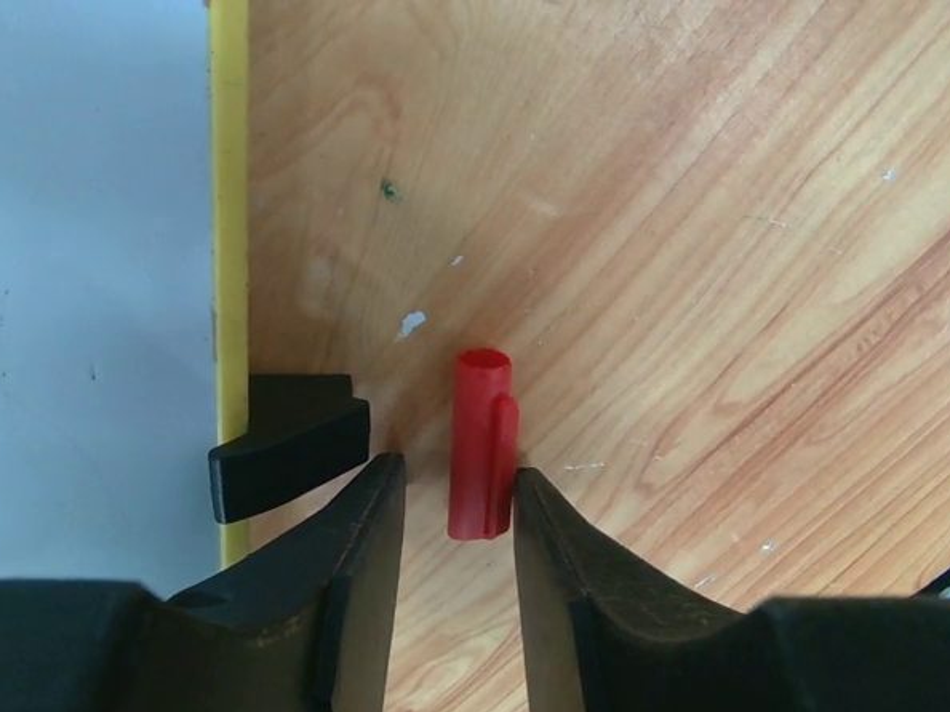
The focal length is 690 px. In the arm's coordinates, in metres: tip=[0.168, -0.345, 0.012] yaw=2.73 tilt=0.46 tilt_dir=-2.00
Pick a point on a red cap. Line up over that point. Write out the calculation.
Red cap: pixel (483, 400)
Where the gripper would land: (456, 477)
Gap right in the image ≈ 0.006 m
Gap up in the image ≈ 0.020 m
Image right, in the arm's axes = (cos(yaw), sin(yaw)) = (cos(2.73), sin(2.73)) = (-0.916, 0.400)
Image up, in the arm's axes = (-sin(yaw), cos(yaw)) = (-0.400, -0.916)
Move = gap right · image right + gap up · image up = 0.006 · (-0.916, 0.400) + 0.020 · (-0.400, -0.916) = (-0.013, -0.016) m
Goal = tip + move = (0.168, -0.345) + (-0.013, -0.016) = (0.155, -0.361) m
Length of the move = √((-0.013)² + (-0.016)²) = 0.021 m
Lined up before moving (within 0.02 m)? 0.021 ≥ 0.02, so no
